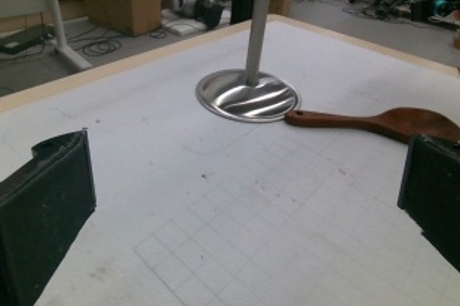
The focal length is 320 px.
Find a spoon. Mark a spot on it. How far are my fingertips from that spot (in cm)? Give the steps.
Where the fingertips would meet: pixel (241, 149), depth ≈ 11.4 cm
Spoon: pixel (380, 124), depth ≈ 40.0 cm
Forward = object depth - fingertip depth = 40.0 - 11.4 = 28.6 cm
Right of the fingertips ≈ 19.8 cm
Down from the fingertips ≈ -1.2 cm
Total distance = √(forward² + right² + down²) = √(28.6² + 19.8² + (-1.2)²) = 34.8 cm
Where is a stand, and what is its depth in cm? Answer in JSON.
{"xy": [248, 95], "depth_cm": 45.1}
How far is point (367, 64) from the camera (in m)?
0.585
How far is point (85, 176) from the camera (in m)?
0.083
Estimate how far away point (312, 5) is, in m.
3.262
